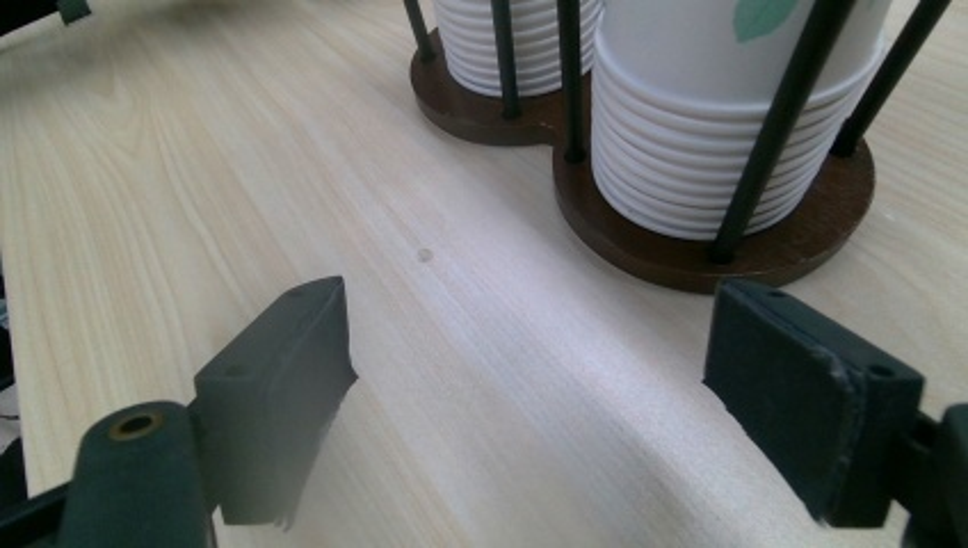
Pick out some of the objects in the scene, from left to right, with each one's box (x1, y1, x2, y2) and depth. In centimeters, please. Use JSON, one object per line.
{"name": "brown wooden cup holder", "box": [411, 30, 874, 292], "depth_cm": 16.0}
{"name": "white paper cup", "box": [600, 0, 890, 112], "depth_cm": 11.2}

